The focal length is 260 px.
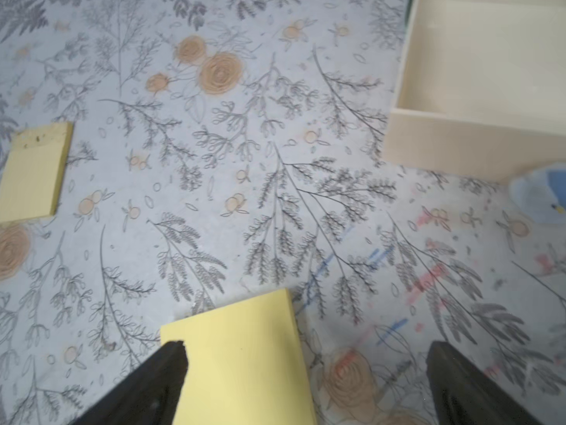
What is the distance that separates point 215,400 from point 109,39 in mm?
299

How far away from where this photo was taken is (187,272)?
177 mm

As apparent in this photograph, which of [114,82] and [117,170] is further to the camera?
[114,82]

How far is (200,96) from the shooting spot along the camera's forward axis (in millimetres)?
215

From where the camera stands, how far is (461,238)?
142 mm

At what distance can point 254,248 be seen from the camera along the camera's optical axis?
170 millimetres

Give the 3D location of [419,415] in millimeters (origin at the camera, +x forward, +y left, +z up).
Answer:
(126, -69, -95)

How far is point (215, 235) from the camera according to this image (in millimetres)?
179

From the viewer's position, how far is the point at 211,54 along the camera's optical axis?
0.225 m

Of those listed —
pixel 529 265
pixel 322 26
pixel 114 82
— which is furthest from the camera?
pixel 114 82

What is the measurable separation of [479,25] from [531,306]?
6.71 inches

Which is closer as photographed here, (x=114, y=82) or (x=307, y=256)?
(x=307, y=256)

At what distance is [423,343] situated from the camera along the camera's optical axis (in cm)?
13.4

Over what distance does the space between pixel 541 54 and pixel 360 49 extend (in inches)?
4.57

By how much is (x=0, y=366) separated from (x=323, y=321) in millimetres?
214

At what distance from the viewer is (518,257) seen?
0.133 metres

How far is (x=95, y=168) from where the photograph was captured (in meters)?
0.219

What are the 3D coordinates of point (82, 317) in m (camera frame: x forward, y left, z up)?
(0.186, 0.131, -0.064)

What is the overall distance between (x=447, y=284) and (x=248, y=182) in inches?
5.35

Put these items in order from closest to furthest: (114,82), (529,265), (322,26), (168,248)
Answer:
(529,265), (168,248), (322,26), (114,82)

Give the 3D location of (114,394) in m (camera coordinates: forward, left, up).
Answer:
(0.073, 0.044, -0.044)

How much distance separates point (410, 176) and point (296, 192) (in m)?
0.074

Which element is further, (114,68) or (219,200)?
(114,68)
